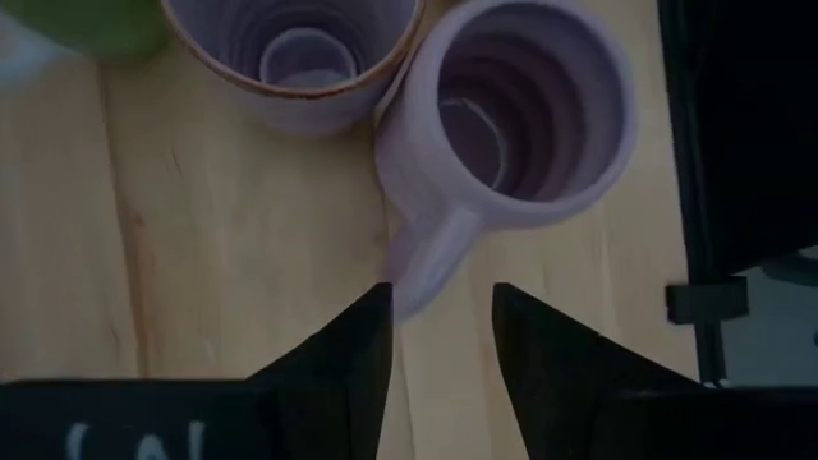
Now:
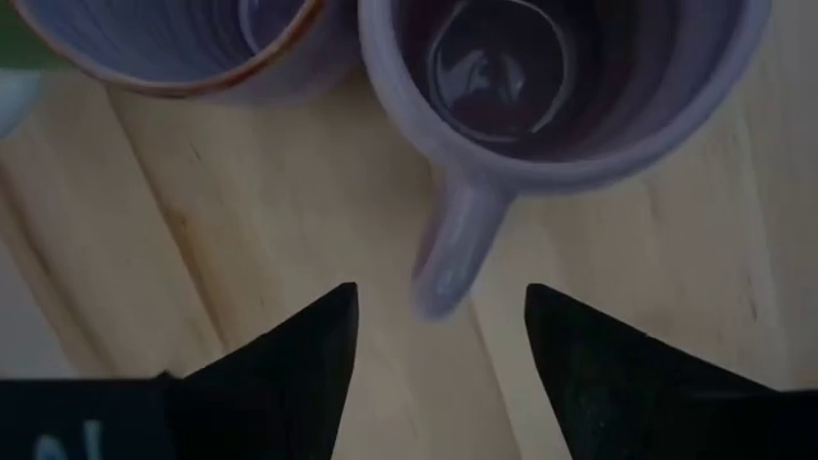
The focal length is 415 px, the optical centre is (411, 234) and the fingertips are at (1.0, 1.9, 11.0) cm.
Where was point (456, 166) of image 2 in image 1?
[459, 191]
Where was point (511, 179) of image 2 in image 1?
[496, 211]
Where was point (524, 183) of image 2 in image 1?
[504, 216]
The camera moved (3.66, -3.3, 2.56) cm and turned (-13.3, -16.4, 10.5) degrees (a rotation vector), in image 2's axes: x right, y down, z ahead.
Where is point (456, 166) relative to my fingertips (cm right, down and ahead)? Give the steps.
In image 1: (459, 191)
Lens distortion: small
Corrected for the turn = (459, 191) rotated by (13.3, 16.4, -10.5) degrees = (574, 60)
Parallax in x = 574 − 456 = 118 px
Pixels from centre = 574 − 411 = 163 px
Depth = (focal length × move right − pixels from centre × move ahead) ÷ parallax = (415 × 3.66 − 163 × 2.56) ÷ 118 = (1518.9 − 417.28) ÷ 118 = 1101.62 ÷ 118 = 9.3 cm
Right of the camera = (x − centre x) × depth ÷ focal length = (456 − 411) × 9.3 ÷ 415 = 1.0 cm
Down from the camera = (y − centre y) × depth ÷ focal length = (166 − 234) × 9.3 ÷ 415 = -1.5 cm
From the fingertips = (right, down, depth) − fingertips = (1.0, -1.5, 9.3) − (1.0, 1.9, 11.0) = (0.0, -3.4, -1.7) cm
Is that point where the fingertips would close? no
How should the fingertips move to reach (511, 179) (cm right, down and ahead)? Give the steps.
In image 1: (496, 211)
Lens distortion: small
Corrected for the turn = (496, 211) rotated by (13.3, 16.4, -10.5) degrees = (623, 73)
Parallax in x = 623 − 511 = 112 px
Pixels from centre = 623 − 411 = 212 px
Depth = (focal length × move right − pixels from centre × move ahead) ÷ parallax = (415 × 3.66 − 212 × 2.56) ÷ 112 = (1518.9 − 542.72) ÷ 112 = 976.18 ÷ 112 = 8.7 cm
Right of the camera = (x − centre x) × depth ÷ focal length = (511 − 411) × 8.7 ÷ 415 = 2.1 cm
Down from the camera = (y − centre y) × depth ÷ focal length = (179 − 234) × 8.7 ÷ 415 = -1.2 cm
From the fingertips = (right, down, depth) − fingertips = (2.1, -1.2, 8.7) − (1.0, 1.9, 11.0) = (1.1, -3.1, -2.3) cm
Is that point where the fingertips would close? no
